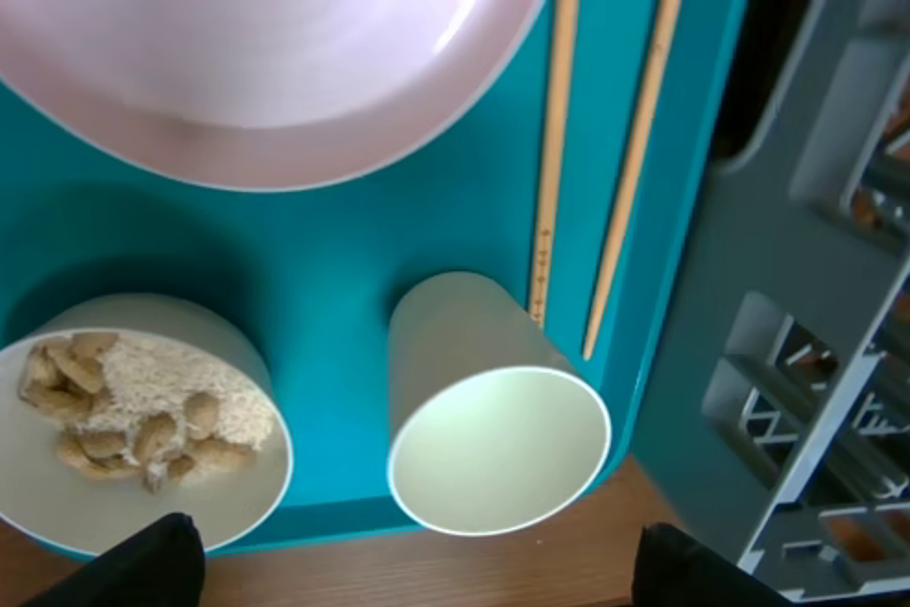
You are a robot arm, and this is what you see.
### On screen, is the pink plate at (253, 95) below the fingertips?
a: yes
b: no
b

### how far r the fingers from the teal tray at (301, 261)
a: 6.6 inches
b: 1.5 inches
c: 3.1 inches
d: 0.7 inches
a

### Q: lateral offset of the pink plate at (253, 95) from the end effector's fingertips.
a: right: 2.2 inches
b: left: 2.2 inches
b

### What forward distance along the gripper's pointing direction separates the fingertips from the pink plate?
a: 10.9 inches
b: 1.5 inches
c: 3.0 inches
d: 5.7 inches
d

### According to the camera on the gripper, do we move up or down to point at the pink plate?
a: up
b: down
a

